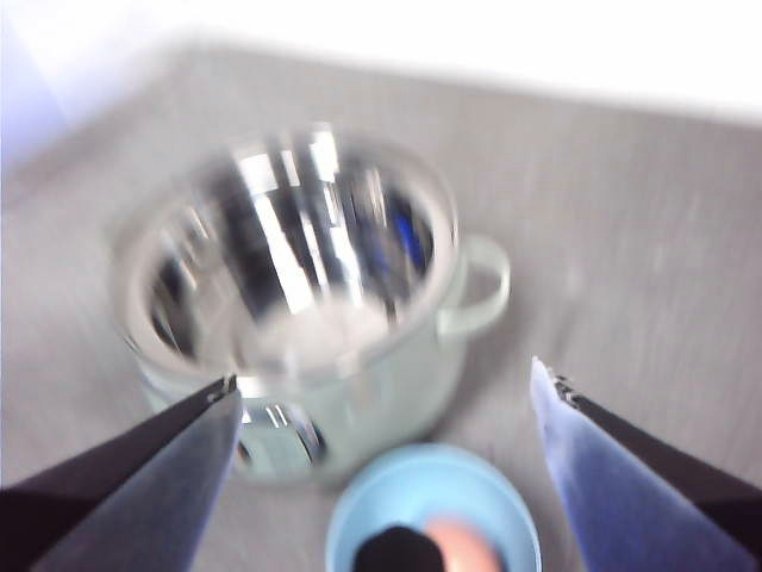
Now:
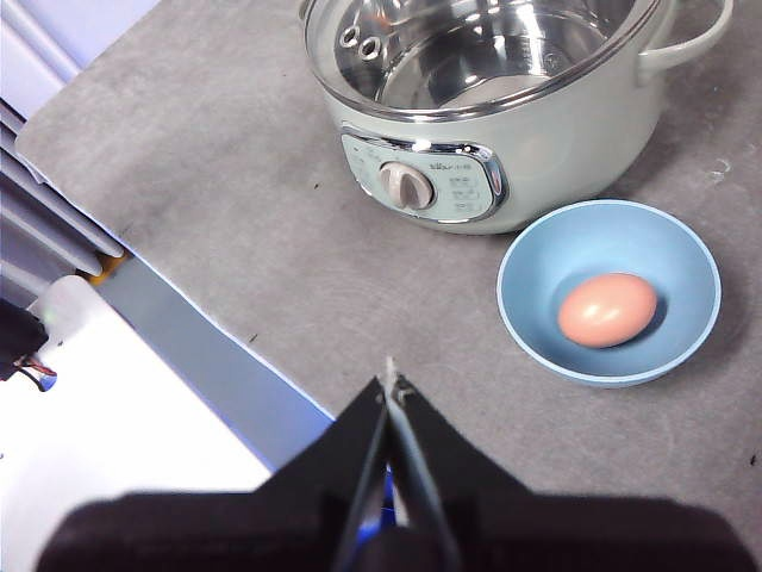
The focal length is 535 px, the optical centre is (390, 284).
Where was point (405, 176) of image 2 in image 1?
hidden
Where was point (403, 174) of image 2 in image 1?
hidden
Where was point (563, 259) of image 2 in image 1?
[392, 506]
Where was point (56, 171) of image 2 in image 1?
out of view
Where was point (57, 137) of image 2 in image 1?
out of view
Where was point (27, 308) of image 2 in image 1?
out of view
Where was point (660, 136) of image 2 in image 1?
[473, 362]
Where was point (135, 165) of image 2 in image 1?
out of view
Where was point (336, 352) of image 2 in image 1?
out of view
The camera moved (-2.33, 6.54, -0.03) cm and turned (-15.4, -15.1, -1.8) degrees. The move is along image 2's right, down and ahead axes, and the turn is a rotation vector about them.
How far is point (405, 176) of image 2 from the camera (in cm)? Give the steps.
Same point in image 1: hidden, so can't triangulate
Depth by eye ≈ 33.1 cm
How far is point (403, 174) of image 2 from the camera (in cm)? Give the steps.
Same point in image 1: hidden, so can't triangulate
Depth by eye ≈ 33.0 cm
